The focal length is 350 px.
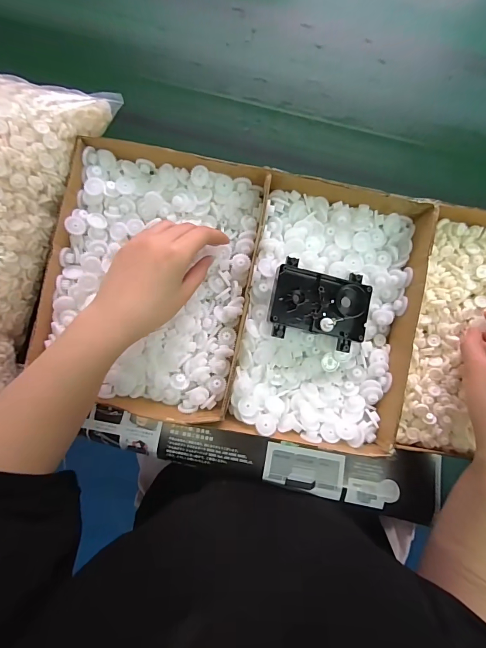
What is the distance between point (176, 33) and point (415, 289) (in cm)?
41.5

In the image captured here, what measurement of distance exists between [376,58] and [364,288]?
0.30 m

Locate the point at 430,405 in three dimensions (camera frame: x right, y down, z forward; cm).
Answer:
(19.4, 8.4, 35.8)

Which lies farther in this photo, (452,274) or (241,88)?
(241,88)

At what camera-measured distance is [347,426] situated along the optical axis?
354 millimetres

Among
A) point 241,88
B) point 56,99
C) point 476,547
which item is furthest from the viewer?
point 241,88

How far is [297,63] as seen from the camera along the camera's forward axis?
41.7 cm

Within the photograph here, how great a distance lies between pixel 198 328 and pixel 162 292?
0.273 feet

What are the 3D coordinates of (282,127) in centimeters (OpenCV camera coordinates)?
(4.8, -23.9, 42.1)

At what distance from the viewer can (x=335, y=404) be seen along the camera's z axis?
0.37 meters

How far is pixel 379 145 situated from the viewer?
0.42m

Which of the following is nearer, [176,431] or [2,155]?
[2,155]

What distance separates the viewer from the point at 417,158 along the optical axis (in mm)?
418

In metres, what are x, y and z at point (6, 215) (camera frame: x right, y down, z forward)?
(-0.220, -0.101, 0.322)

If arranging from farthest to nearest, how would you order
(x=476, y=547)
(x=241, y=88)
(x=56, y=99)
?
(x=241, y=88) → (x=56, y=99) → (x=476, y=547)

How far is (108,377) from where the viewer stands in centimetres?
36.1

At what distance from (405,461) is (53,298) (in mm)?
428

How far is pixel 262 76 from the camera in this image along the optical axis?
41.5cm

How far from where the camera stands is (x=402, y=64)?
1.380 feet

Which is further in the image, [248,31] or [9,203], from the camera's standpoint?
[248,31]

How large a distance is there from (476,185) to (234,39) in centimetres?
34.0

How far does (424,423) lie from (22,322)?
0.43 m

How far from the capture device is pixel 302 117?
16.36 inches
